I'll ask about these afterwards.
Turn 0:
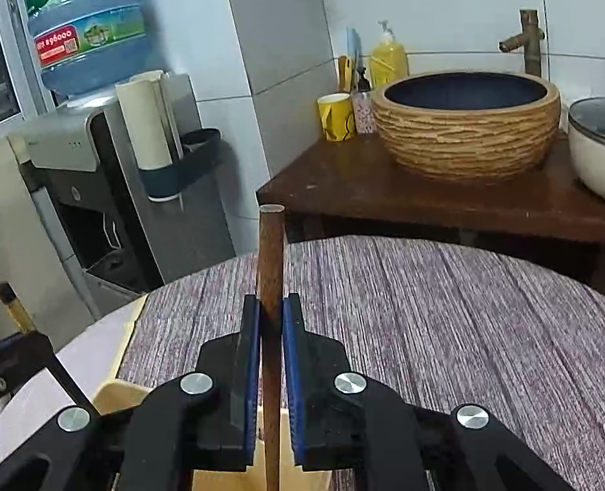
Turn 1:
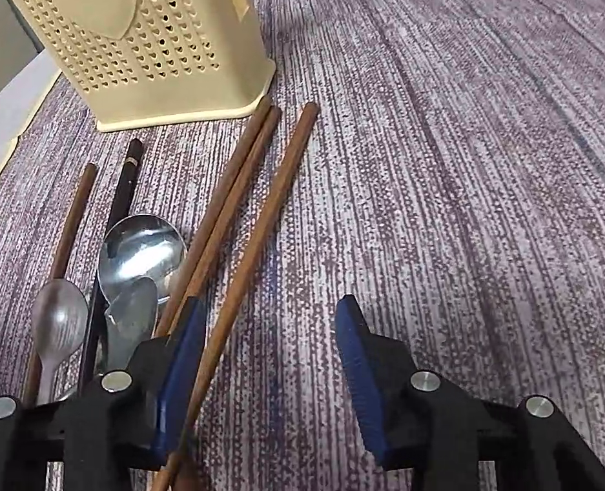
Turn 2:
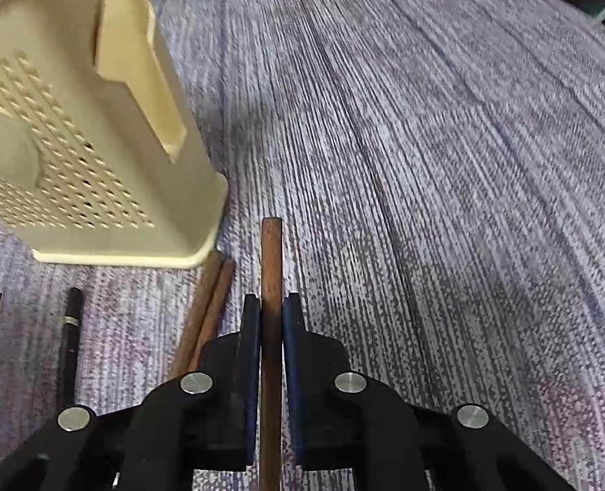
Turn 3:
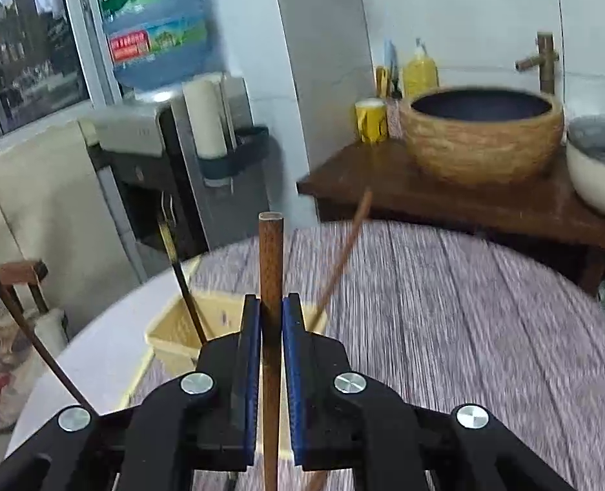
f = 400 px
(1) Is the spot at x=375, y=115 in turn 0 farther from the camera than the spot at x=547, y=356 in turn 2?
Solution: yes
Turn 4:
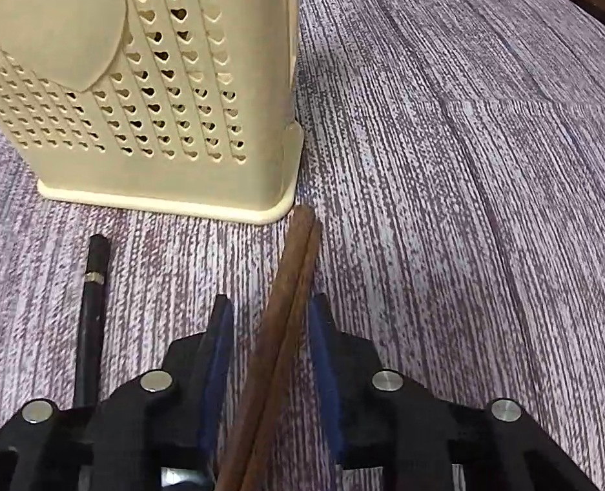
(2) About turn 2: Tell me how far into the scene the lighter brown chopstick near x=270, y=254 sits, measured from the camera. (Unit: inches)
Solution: 5.2 in
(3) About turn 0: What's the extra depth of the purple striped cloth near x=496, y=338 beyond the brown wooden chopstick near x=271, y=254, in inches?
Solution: 10.3 in
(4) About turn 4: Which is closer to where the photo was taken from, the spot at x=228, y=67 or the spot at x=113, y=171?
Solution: the spot at x=228, y=67
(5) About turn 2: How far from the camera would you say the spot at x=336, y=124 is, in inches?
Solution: 9.1 in
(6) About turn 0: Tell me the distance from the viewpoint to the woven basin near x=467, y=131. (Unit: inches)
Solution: 22.1 in
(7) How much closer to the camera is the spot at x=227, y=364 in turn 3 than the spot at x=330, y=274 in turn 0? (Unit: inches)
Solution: 17.0 in
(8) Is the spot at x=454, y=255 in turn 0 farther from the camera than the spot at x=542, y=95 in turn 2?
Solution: yes
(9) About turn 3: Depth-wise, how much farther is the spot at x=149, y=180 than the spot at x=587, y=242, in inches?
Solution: 13.2 in
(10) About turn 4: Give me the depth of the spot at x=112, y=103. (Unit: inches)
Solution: 4.4 in
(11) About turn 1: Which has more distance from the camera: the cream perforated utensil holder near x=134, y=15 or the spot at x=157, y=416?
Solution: the cream perforated utensil holder near x=134, y=15
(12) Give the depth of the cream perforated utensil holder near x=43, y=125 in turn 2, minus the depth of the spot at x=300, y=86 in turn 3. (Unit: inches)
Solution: -30.5 in
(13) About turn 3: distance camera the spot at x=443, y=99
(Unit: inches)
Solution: 35.9 in
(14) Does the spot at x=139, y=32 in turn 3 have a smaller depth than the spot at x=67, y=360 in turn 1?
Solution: no
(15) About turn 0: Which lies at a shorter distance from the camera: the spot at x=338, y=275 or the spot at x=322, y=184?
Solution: the spot at x=338, y=275
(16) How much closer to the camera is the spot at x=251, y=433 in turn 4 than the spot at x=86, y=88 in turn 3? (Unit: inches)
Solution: 33.0 in
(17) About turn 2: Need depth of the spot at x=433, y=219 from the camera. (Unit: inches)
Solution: 7.3 in
